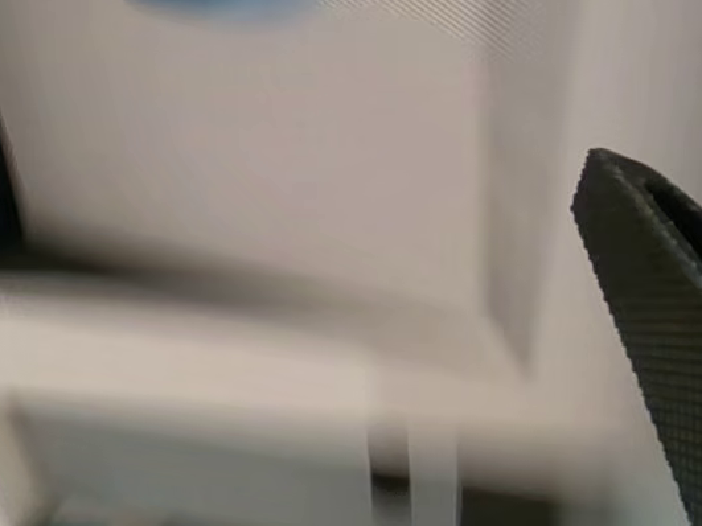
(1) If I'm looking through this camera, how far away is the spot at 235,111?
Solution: Estimated at 24.4 centimetres.
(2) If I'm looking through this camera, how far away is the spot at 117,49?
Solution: Estimated at 23.9 centimetres.
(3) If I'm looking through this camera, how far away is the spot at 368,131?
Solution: Estimated at 23.8 centimetres.
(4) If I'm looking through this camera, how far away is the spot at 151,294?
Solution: Estimated at 29.6 centimetres.
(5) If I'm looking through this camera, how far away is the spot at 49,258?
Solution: Estimated at 29.7 centimetres.
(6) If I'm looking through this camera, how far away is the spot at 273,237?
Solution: Estimated at 27.0 centimetres.
